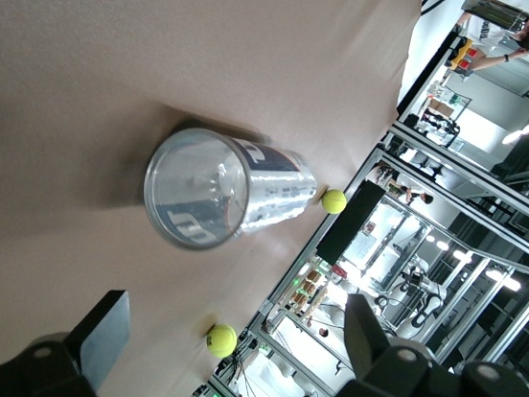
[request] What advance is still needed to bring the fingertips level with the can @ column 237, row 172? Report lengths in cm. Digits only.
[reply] 7.4
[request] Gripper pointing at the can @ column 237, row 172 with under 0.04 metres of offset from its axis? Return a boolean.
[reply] False
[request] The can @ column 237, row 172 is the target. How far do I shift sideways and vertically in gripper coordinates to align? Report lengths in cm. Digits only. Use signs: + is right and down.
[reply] (-0.5, -5.7)
